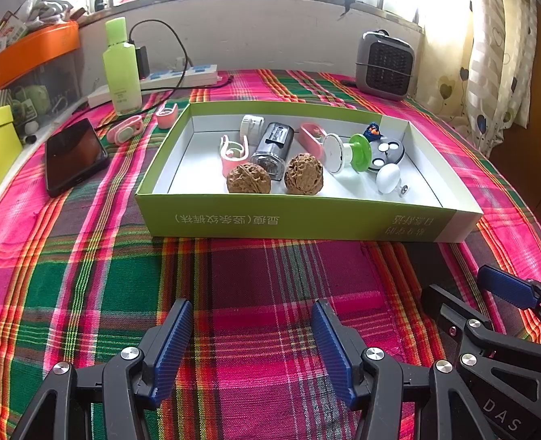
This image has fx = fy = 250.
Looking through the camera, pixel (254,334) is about 4.4 in away.
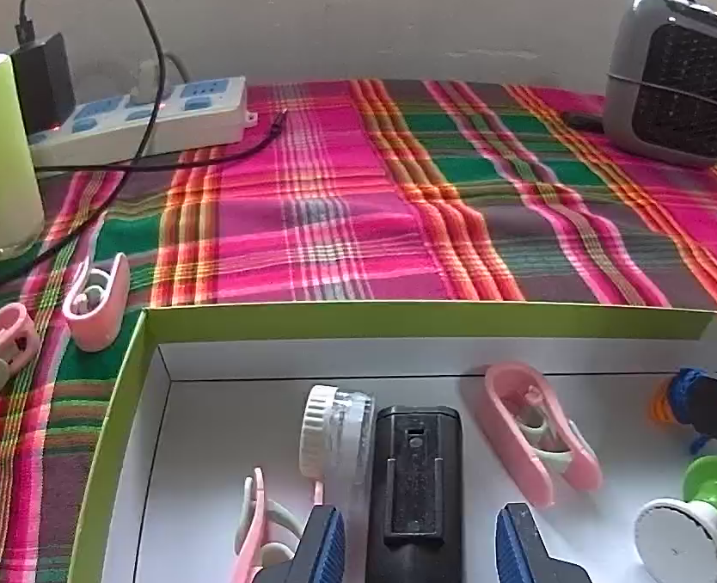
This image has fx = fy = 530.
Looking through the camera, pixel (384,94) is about 16.6 in away.
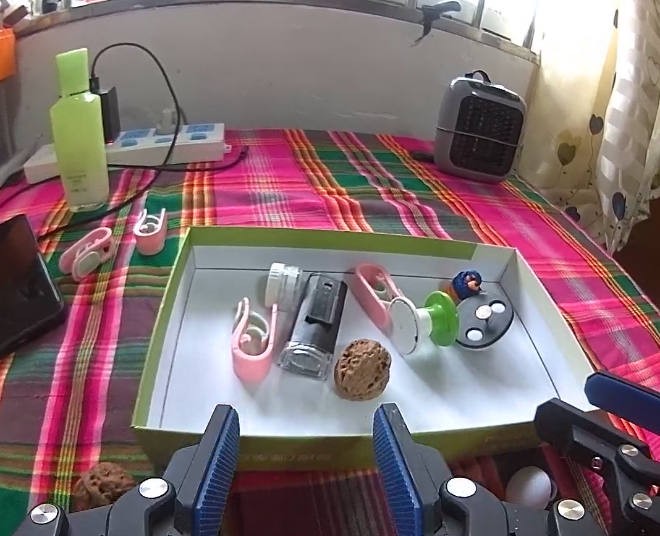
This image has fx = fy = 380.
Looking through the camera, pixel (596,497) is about 5.9 in away.
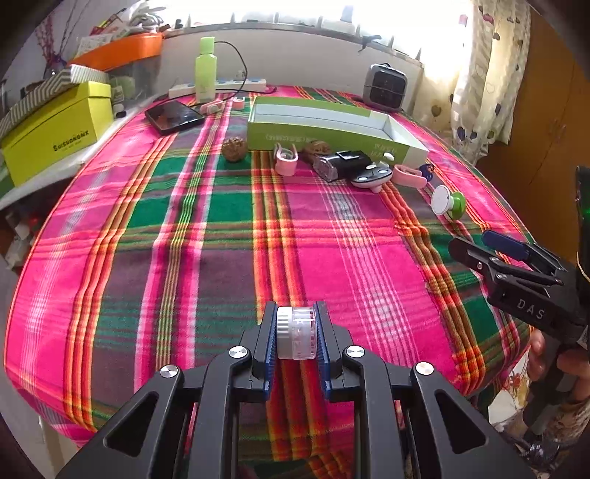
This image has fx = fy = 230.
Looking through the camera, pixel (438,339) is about 5.0 in away.
